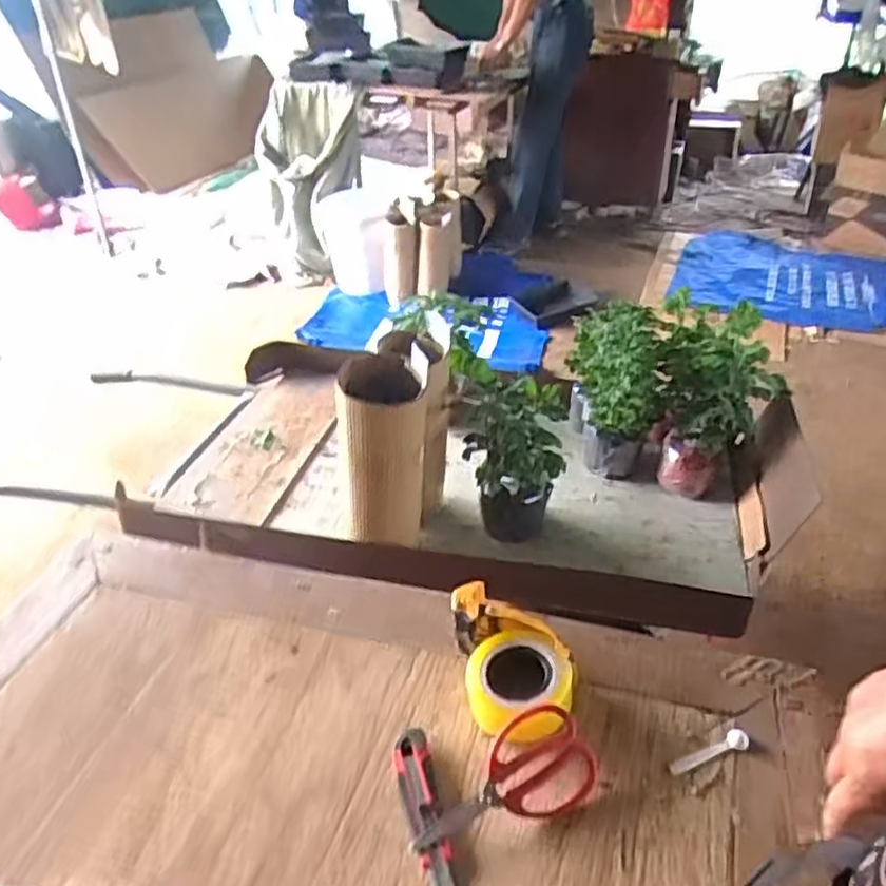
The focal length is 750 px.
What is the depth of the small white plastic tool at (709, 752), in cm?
78.5
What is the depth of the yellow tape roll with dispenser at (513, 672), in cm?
84.8
